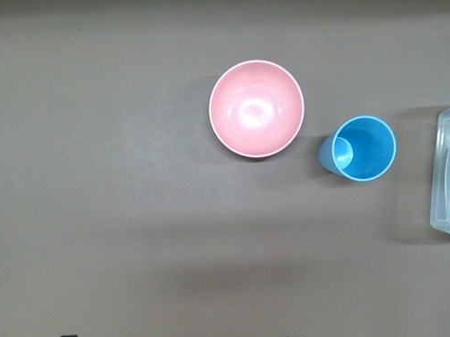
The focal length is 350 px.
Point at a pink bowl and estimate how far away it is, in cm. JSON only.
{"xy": [257, 101], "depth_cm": 53.8}
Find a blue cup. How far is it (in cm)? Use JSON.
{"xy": [360, 153], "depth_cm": 53.2}
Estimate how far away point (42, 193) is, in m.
0.568
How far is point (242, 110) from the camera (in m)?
0.541
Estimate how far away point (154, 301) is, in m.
0.585
